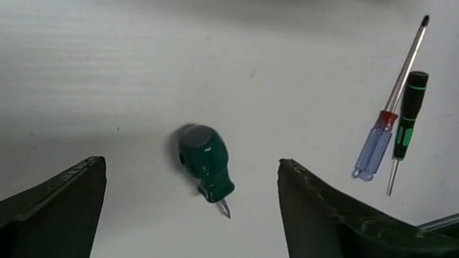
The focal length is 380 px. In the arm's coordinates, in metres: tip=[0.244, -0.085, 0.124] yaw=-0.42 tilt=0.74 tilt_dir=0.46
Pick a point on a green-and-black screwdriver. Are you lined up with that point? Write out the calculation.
Green-and-black screwdriver: pixel (413, 96)
Spot straight below the gripper: (111, 100)
Error right in the picture ≈ 0.302 m
Error up in the picture ≈ -0.035 m
Picture right, in the arm's axes = (cos(yaw), sin(yaw)) = (cos(-0.42), sin(-0.42)) = (0.913, -0.408)
Picture up, in the arm's axes = (-sin(yaw), cos(yaw)) = (0.408, 0.913)
Move = error right · picture right + error up · picture up = 0.302 · (0.913, -0.408) + (-0.035) · (0.408, 0.913) = (0.261, -0.155) m
Target = tip + move = (0.244, -0.085) + (0.261, -0.155) = (0.505, -0.240) m
Length of the move = √(0.261² + (-0.155)²) = 0.304 m
Lined up (within 0.02 m)? 0.304 ≥ 0.02, so no
